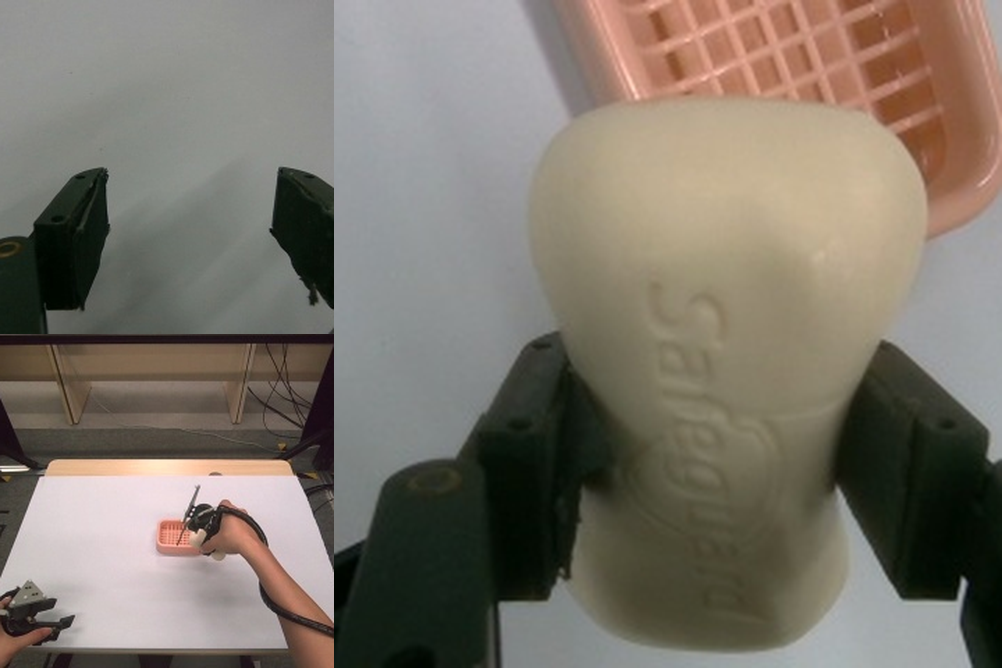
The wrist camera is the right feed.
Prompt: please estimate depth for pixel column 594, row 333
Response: I'd estimate 7.8 centimetres.

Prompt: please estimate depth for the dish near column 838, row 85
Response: I'd estimate 16.6 centimetres.

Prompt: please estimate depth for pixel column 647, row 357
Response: I'd estimate 7.6 centimetres.

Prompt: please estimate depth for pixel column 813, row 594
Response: I'd estimate 9.4 centimetres.

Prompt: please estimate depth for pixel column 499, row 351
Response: I'd estimate 16.7 centimetres.

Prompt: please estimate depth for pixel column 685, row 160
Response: I'd estimate 7.2 centimetres.

